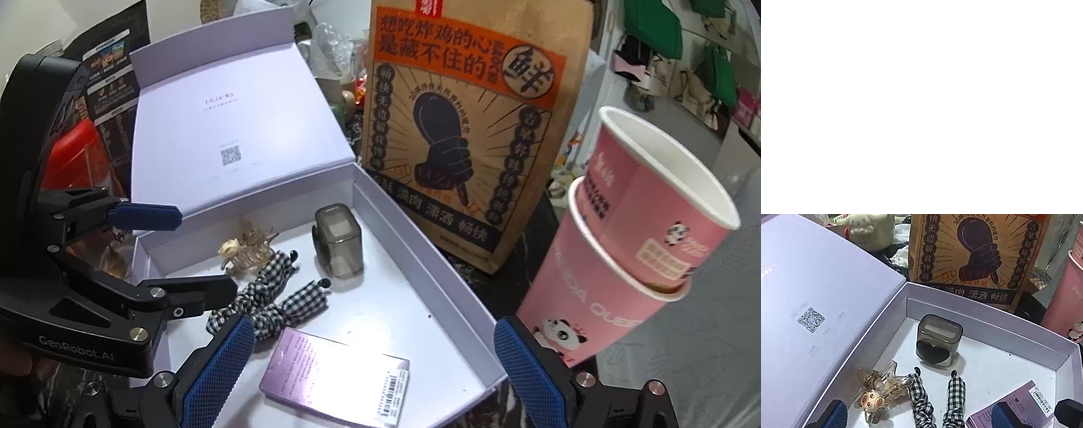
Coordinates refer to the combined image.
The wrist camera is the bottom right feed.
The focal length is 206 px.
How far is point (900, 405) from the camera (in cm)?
19.6
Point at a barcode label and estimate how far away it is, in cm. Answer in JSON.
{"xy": [1042, 400], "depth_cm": 18.6}
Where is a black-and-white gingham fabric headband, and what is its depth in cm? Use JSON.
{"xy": [955, 427], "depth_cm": 16.2}
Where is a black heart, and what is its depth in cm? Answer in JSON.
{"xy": [939, 345], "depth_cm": 20.0}
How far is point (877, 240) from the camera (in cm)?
34.5
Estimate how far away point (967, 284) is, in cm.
23.8
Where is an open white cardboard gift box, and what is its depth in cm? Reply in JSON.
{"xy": [988, 315], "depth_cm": 21.8}
